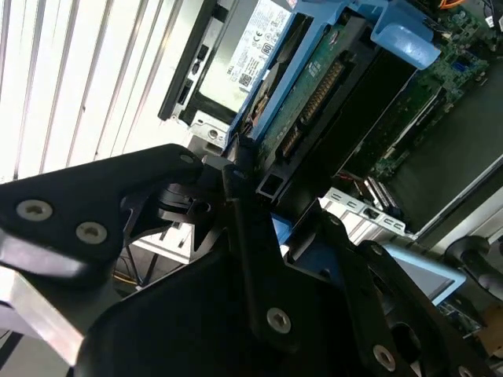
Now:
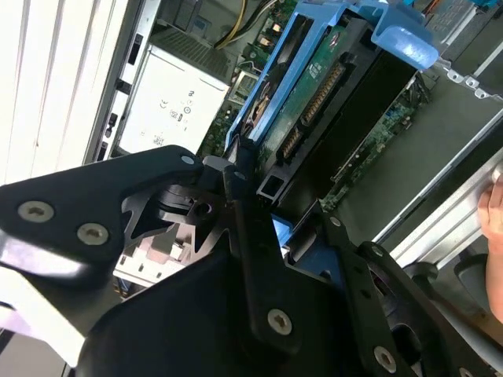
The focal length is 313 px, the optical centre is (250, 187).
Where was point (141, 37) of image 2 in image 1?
out of view
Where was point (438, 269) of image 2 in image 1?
[490, 243]
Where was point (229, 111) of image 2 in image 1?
hidden
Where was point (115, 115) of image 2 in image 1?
[205, 49]
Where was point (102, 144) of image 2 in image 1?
[185, 84]
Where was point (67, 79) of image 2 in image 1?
[122, 34]
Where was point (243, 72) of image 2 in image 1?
hidden
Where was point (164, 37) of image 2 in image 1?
out of view
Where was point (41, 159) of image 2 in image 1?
[86, 123]
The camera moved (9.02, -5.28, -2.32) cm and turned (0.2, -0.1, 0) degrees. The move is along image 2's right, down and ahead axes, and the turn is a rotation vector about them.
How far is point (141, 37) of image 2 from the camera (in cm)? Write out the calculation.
Match in image 1: out of view, so can't triangulate
Depth by eye ≈ 26.1 cm
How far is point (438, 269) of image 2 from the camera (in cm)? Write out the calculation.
Match in image 1: (490, 243)
Lens distortion: too large to triangulate
Depth by eye ≈ 63.2 cm
